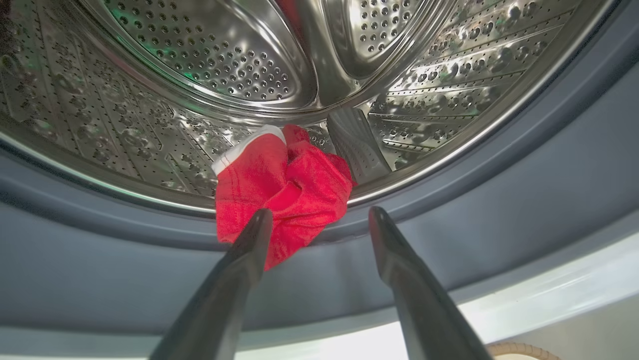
the surface at <361, 200> / the surface at <50, 216> distance	178 mm
the surface at <48, 164> rearward offset from the surface at <49, 288>	30 mm
distance camera to the surface at <552, 220>	104 mm
